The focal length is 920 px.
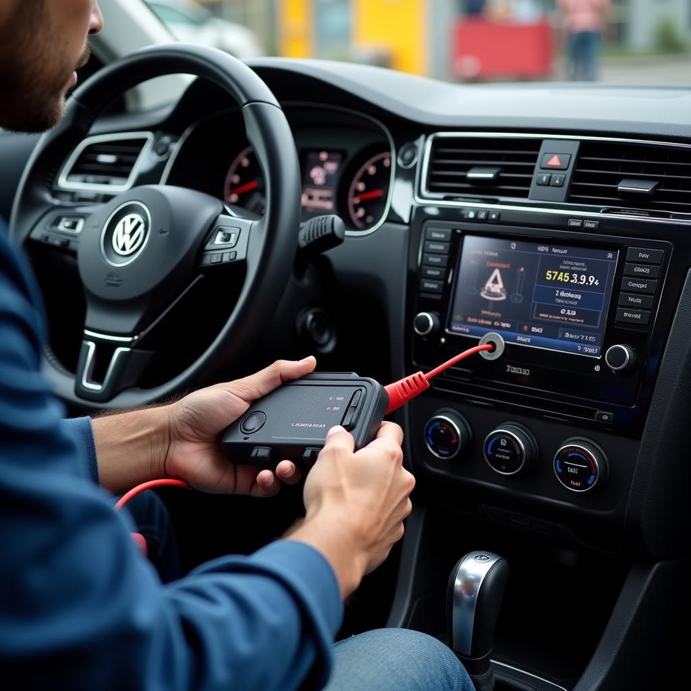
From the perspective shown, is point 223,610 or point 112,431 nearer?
point 223,610

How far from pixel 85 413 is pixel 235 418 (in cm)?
51

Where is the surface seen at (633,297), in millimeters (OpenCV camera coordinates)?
(467, -77, 1501)

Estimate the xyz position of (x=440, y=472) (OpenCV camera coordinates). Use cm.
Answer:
(19, 25, 181)

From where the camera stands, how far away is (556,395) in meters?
1.62

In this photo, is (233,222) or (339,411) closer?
(339,411)

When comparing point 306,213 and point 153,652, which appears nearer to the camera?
point 153,652

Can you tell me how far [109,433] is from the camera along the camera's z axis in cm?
141

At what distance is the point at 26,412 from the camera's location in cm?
67

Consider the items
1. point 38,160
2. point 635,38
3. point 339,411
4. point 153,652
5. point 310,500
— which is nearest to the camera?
point 153,652

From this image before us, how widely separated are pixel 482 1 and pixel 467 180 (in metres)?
13.0

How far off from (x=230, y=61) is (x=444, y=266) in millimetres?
534

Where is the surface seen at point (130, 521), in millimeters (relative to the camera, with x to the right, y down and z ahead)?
(-402, 329, 1731)

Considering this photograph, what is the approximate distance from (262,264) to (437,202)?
0.45 meters

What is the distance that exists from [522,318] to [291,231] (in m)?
0.44

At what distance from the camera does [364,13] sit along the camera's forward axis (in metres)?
12.1

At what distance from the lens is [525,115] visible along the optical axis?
67.5 inches

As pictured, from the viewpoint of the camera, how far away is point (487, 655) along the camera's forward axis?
4.75ft

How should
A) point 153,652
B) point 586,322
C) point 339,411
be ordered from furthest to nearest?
1. point 586,322
2. point 339,411
3. point 153,652

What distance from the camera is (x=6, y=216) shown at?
98.2 inches

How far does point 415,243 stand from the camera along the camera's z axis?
5.93 ft

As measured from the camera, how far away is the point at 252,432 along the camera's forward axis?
50.6 inches

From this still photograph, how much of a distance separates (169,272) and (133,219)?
0.49ft
